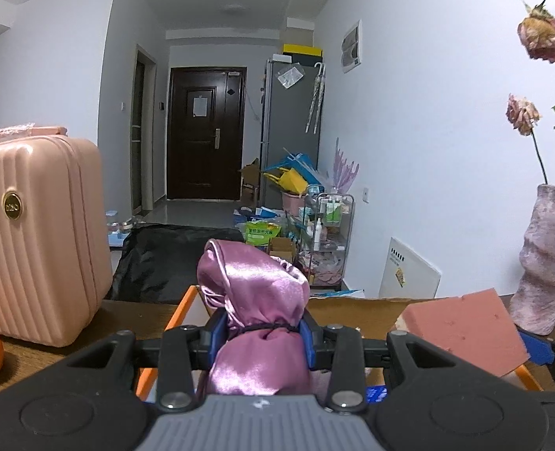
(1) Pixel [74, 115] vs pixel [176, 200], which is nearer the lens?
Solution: Pixel [74, 115]
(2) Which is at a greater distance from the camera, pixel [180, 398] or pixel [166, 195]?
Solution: Pixel [166, 195]
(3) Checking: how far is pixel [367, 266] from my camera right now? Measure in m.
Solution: 1.63 meters
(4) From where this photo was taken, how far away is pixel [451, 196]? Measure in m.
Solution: 0.92 meters
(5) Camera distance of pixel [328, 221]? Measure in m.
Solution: 1.79 meters
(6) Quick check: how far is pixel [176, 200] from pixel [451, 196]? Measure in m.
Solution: 4.26 meters
